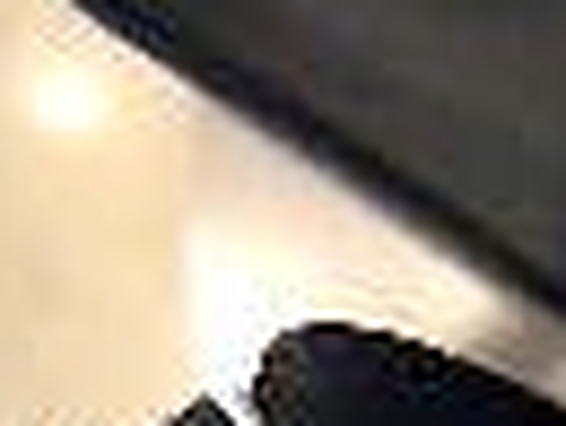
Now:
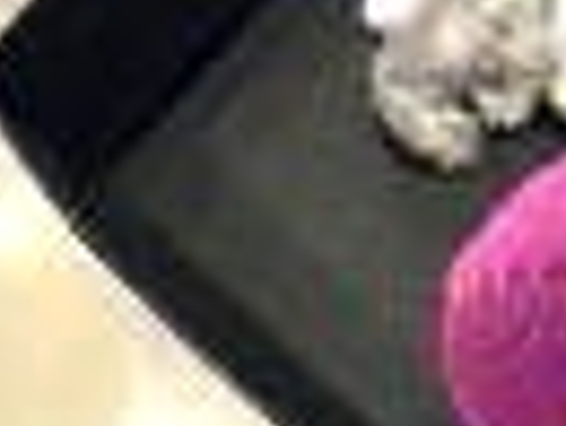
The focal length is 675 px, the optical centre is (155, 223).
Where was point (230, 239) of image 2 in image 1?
[252, 25]
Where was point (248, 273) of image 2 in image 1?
[271, 52]
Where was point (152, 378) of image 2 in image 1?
[203, 162]
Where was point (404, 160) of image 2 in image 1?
out of view
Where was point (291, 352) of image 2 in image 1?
[319, 113]
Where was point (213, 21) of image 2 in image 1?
out of view
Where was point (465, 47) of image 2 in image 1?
out of view
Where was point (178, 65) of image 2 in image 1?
out of view
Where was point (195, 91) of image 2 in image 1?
out of view
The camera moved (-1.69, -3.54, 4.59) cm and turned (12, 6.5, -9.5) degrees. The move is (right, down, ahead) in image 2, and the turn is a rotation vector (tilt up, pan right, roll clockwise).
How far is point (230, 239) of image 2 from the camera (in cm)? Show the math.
Match in image 1: (252, 25)
Lens distortion: too large to triangulate
Depth ~ 36.8 cm
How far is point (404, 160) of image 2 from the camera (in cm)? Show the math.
Match in image 1: out of view, so can't triangulate
Depth ~ 34.1 cm
